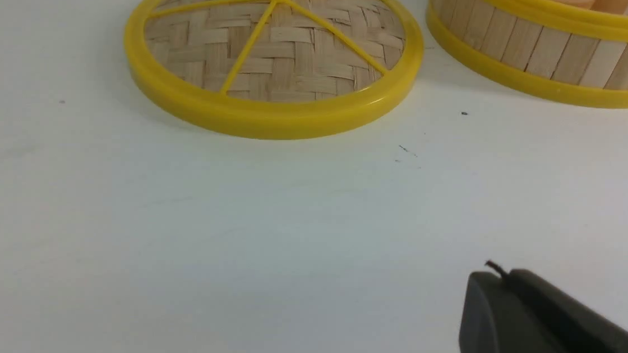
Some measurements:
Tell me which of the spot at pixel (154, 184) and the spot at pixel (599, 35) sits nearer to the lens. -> spot at pixel (154, 184)
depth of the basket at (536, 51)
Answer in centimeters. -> 35.2
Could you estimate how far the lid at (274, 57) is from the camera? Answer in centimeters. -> 33.5
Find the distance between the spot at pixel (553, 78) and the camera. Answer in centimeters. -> 35.8
